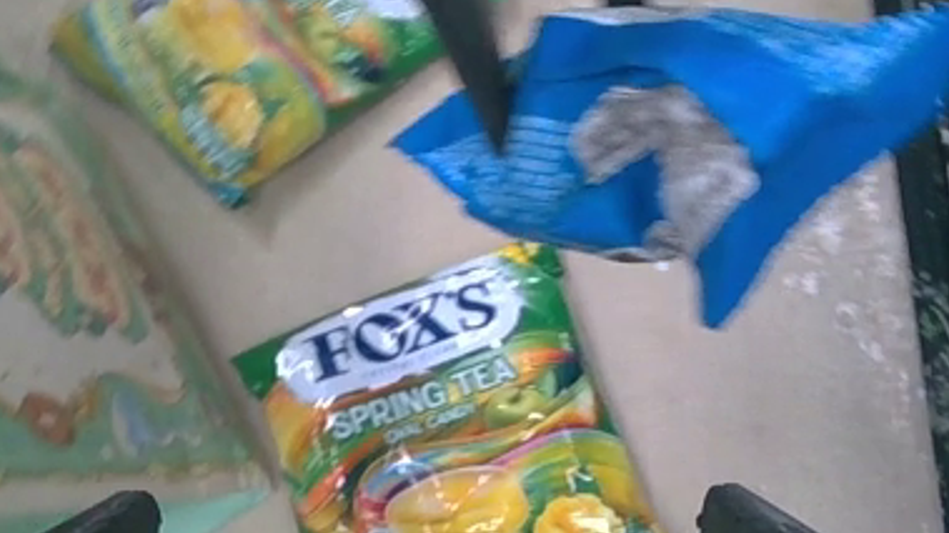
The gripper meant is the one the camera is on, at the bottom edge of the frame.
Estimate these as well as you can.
Input: Distance the end effector must still advance to come level with the small blue-white packet located at (677, 131) in cm?
Output: Approximately 4.1 centimetres
Input: Does aligning the hand with the small blue-white packet located at (677, 131) involve moving right? Return a boolean.
Output: True
